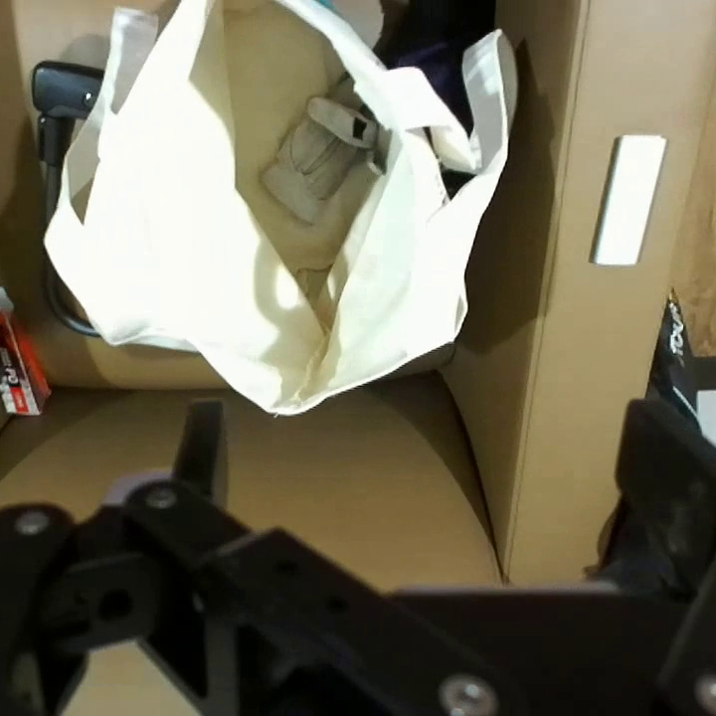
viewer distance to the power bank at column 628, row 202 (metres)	0.52
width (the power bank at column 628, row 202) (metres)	0.04
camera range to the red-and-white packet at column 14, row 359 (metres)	0.85
